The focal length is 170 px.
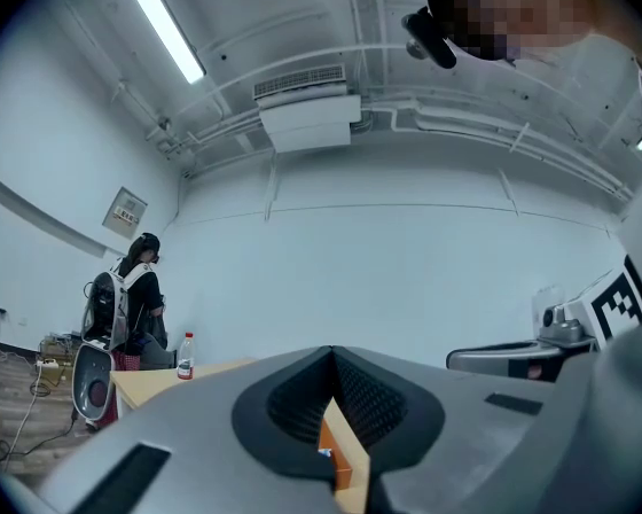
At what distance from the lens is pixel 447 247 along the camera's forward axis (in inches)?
49.60

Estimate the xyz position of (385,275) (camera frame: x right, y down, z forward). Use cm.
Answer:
(50.7, 14.8, 129.9)

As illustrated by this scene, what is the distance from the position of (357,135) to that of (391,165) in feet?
2.414

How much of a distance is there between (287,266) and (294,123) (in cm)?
145.7

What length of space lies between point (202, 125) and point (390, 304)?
313.7 cm

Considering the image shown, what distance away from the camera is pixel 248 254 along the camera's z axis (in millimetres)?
1672

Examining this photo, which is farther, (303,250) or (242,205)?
(242,205)

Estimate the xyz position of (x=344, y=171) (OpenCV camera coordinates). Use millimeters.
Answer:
(253, -953, 1810)

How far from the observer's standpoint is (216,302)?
5.101 ft

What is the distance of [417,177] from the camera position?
5.195 ft

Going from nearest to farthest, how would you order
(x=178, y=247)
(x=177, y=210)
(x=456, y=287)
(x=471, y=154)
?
(x=456, y=287)
(x=471, y=154)
(x=178, y=247)
(x=177, y=210)

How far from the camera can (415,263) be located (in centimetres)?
128.0

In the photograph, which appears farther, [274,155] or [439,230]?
[274,155]

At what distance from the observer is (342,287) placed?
134.4 cm

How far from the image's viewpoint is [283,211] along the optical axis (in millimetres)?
1770

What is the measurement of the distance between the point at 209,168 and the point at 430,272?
3254mm

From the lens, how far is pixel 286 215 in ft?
5.717
